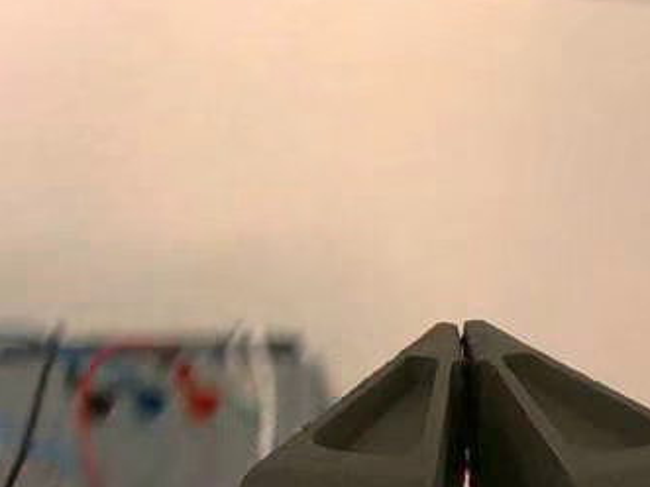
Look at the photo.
depth at the spot at (50,97): 24 inches
the spot at (55,458) range from camera: 14 inches
deeper object, the spot at (570,427) vs the spot at (631,297): the spot at (631,297)
the spot at (535,142) camera depth: 21 inches
